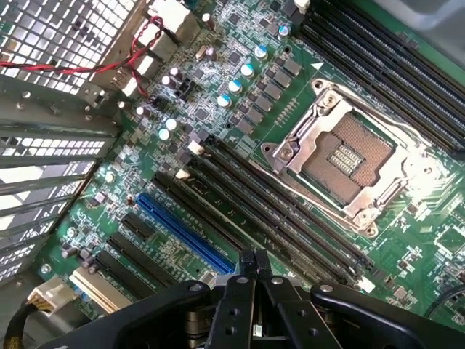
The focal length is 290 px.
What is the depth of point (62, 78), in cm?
16.2
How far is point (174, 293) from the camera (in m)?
0.10
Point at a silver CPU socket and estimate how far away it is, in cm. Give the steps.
Location: (349, 156)
Opposite edges: (299, 122), (399, 191)
Apparent span = √((399 - 299)² + (191 - 122)²) = 121 px
Actual span ≈ 8.2 cm
Depth = focal length · actual span / apparent span = 290 · 8.2 / 121 = 19.7 cm
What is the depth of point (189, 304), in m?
0.10
